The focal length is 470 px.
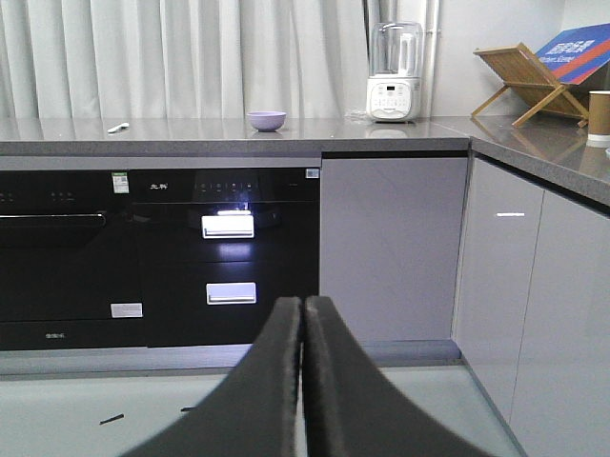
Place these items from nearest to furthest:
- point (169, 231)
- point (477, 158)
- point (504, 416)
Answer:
point (504, 416) < point (477, 158) < point (169, 231)

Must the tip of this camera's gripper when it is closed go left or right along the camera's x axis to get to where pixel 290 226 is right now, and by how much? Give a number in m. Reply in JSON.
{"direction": "left", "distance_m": 0.048}

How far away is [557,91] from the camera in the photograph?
5.101 feet

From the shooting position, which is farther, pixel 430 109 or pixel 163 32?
pixel 430 109

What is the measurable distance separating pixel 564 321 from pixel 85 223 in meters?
1.311

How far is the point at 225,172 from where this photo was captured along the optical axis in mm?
1463

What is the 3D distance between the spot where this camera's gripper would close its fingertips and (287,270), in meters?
1.465

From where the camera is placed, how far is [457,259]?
1582 mm

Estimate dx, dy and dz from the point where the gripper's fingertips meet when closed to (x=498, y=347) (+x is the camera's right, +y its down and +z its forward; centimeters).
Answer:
(52.3, 33.5, 117.5)

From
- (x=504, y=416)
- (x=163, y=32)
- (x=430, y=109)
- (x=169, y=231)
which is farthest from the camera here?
(x=430, y=109)

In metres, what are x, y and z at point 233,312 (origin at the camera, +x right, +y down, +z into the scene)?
(-0.242, 0.338, 1.615)

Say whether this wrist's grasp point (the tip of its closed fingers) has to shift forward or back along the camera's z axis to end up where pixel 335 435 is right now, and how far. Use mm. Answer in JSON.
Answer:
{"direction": "back", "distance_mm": 57}

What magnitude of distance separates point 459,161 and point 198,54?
112.8 centimetres

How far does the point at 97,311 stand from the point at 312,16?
1371mm

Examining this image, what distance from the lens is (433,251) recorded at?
157.4cm

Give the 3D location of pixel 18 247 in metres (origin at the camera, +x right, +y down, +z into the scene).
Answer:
(-0.894, 0.104, 1.491)

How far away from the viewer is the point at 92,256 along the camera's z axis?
1.520 m

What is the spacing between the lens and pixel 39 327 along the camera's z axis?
158.5 centimetres

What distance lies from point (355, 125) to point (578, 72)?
737 millimetres

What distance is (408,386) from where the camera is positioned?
5.233 ft

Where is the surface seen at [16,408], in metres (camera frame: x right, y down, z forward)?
(-0.903, 0.613, 1.493)

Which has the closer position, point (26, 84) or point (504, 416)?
point (504, 416)

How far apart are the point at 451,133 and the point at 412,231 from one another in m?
0.337

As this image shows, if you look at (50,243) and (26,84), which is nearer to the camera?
(50,243)

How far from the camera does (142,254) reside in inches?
60.24

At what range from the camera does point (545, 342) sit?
41.59 inches

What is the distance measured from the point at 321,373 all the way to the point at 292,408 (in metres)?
0.013
